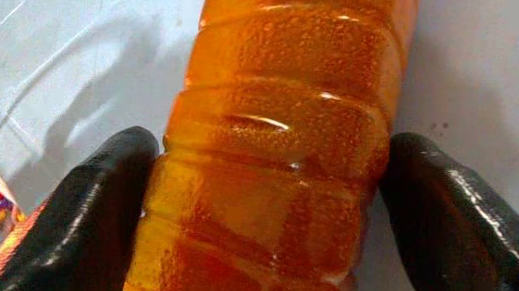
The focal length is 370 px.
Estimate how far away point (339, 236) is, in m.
0.068
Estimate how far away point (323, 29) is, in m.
0.071
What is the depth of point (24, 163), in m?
0.214
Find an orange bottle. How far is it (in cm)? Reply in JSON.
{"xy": [271, 165], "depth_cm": 6.9}
